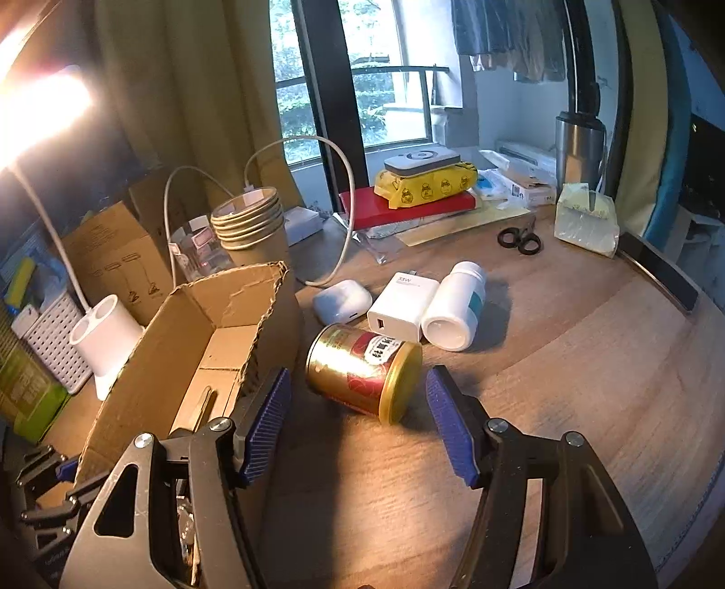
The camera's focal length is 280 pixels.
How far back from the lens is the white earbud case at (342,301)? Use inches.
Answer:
approx. 10.0 in
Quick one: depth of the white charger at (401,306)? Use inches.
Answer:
approx. 9.0 in
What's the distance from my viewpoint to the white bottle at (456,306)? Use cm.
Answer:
approx. 19.7 cm
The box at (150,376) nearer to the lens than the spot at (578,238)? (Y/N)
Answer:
Y
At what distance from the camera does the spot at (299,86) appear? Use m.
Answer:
approx. 1.527 m
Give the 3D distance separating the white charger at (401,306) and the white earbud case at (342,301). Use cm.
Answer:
approx. 5.6 cm
